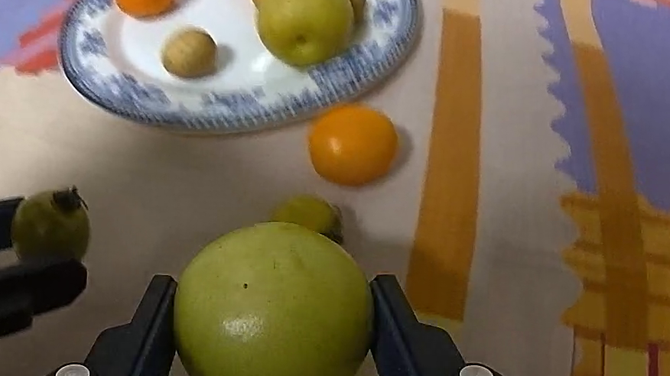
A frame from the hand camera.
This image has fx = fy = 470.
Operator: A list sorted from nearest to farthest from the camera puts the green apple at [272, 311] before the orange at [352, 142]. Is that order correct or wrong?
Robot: correct
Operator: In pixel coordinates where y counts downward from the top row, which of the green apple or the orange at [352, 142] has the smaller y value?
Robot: the orange
